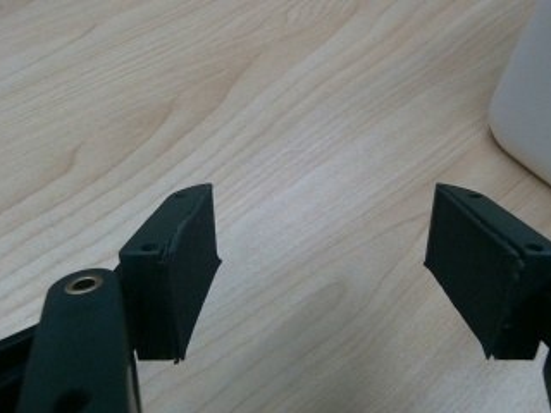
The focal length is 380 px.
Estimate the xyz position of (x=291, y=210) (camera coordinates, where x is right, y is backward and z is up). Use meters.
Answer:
(0.007, -0.155, -0.002)

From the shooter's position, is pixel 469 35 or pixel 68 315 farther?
pixel 469 35

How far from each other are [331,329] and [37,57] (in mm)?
228

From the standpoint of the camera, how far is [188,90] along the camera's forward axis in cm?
20.2

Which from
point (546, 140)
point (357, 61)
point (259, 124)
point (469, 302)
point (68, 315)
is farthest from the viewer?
point (357, 61)

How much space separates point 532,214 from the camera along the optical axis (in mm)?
147

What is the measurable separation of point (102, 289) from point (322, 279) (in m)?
0.085

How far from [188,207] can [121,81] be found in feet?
0.495

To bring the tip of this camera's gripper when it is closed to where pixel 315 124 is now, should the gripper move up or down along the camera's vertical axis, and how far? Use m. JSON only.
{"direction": "up", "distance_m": 0.042}

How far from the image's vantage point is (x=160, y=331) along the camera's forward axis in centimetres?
7.6

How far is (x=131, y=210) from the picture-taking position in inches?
6.30

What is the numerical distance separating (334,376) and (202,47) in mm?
192

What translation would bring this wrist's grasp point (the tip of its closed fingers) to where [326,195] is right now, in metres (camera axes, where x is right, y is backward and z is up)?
(0.006, -0.047, 0.007)

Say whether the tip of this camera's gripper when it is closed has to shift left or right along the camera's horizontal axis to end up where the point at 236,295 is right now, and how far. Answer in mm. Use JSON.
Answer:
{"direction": "left", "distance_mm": 29}

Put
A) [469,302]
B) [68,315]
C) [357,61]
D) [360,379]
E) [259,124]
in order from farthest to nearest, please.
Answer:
1. [357,61]
2. [259,124]
3. [360,379]
4. [469,302]
5. [68,315]

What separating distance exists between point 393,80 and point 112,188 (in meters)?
0.151

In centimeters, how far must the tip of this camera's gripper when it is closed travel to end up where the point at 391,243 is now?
4.6

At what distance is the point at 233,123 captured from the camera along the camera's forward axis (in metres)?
0.186

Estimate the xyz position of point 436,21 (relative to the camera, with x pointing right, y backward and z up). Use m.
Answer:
(0.101, -0.228, 0.116)

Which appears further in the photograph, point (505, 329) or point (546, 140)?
point (546, 140)

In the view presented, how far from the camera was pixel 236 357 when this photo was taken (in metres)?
0.124

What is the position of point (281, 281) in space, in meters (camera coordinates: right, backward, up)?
(0.002, -0.138, -0.028)

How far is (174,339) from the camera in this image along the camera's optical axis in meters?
0.077

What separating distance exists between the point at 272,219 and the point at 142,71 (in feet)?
0.411

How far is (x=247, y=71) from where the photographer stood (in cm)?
20.8

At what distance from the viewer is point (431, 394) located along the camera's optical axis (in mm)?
113

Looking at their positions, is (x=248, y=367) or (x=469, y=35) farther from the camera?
(x=469, y=35)
